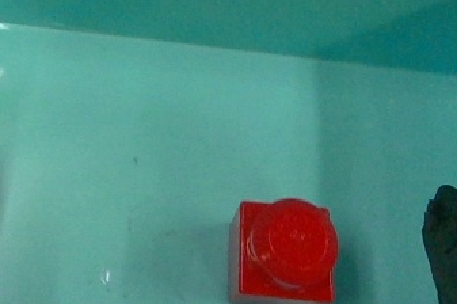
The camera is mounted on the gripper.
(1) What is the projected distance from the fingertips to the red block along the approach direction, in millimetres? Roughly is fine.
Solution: about 39 millimetres
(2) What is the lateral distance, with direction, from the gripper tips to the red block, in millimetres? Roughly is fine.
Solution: 30 millimetres right
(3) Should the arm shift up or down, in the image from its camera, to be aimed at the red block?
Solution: down
